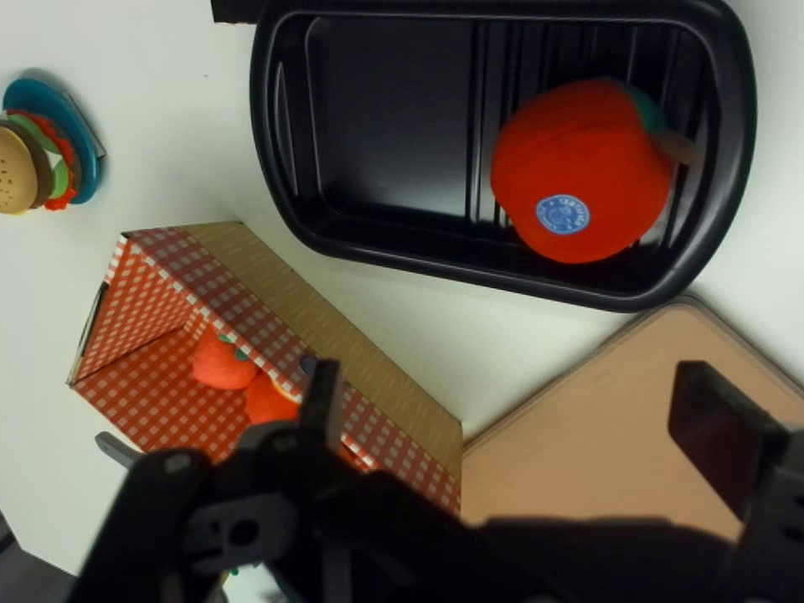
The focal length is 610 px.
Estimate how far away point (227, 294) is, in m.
0.376
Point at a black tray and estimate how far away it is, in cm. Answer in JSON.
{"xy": [383, 117], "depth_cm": 35.6}
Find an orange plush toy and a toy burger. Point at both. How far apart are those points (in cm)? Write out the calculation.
Orange plush toy: pixel (584, 172), depth: about 24.0 cm
Toy burger: pixel (6, 167), depth: about 44.2 cm
Gap in the image plane: about 35.3 cm
Depth gap = 44.2 - 24.0 = 20.2 cm
Distance = sqrt(gap in the image plane^2 + depth gap^2) = sqrt(35.3^2 + 20.2^2) = 40.7 cm
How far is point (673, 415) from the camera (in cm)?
16.0
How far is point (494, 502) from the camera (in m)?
0.451
